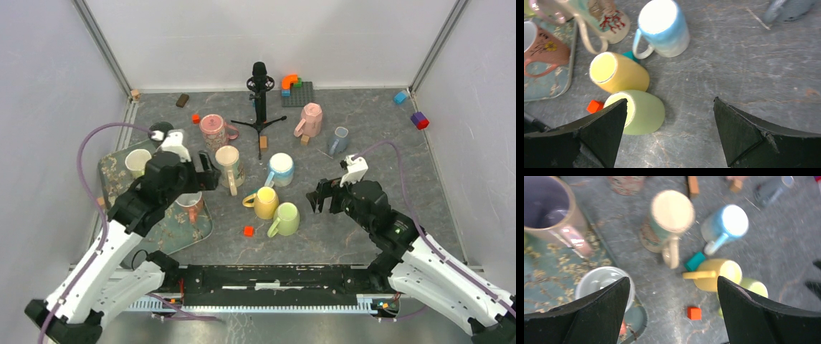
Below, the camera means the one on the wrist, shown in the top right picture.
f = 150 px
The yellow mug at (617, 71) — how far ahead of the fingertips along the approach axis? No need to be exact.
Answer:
That'd be 4 inches.
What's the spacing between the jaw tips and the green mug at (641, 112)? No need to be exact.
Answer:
Looks like 4 inches.
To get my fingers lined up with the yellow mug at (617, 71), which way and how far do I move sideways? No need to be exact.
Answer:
About 3 inches left, I think.
